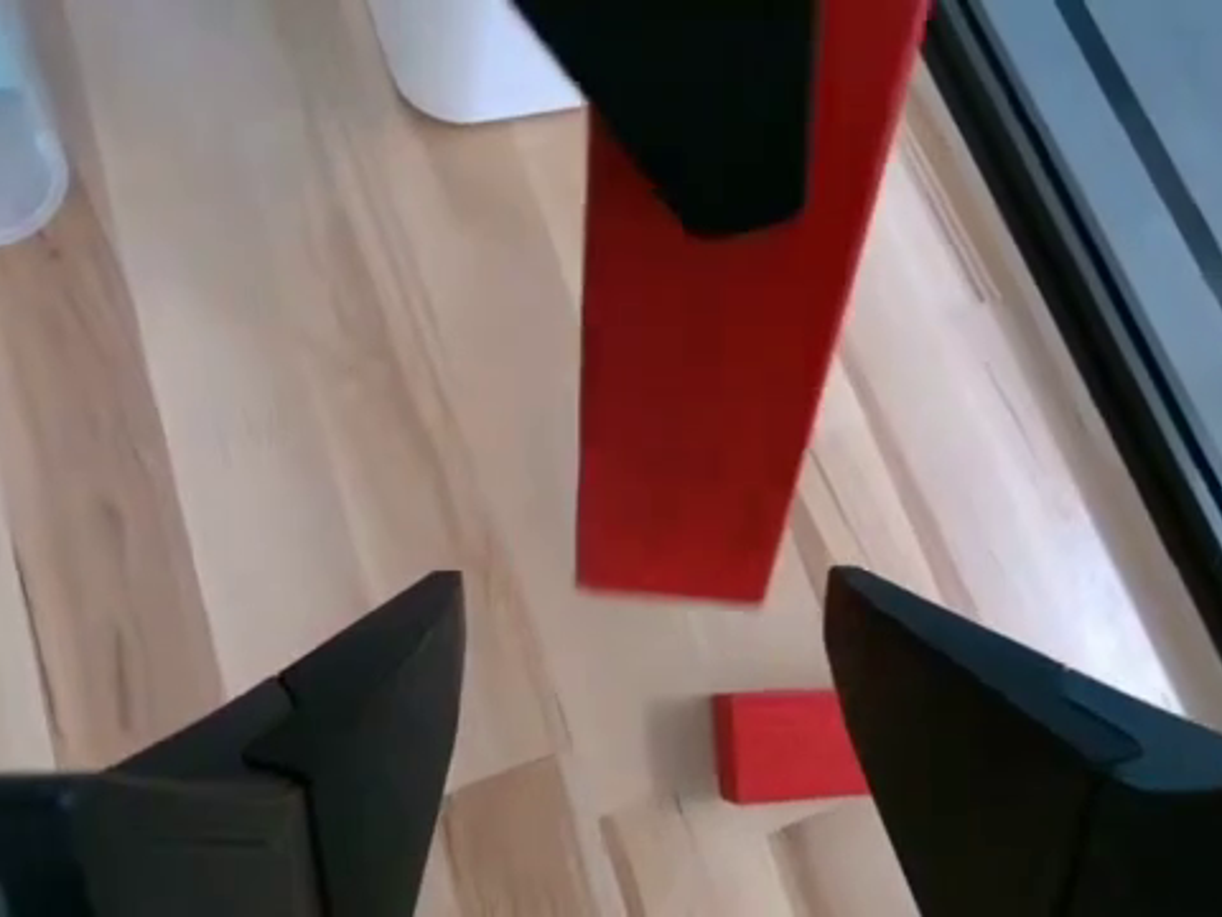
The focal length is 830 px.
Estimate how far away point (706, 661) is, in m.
0.259
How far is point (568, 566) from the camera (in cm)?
25.8
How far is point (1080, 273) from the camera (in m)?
0.317
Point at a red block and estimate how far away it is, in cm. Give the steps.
Location: (782, 750)
Edges: (785, 690), (793, 797)
Size in the image = sqrt((793 - 785)^2 + (797 - 690)^2) = 107 px
Physical size ≈ 3.0 cm
Depth = focal length * physical size / size in the image = 830 * 3.0 / 107 = 23.3 cm
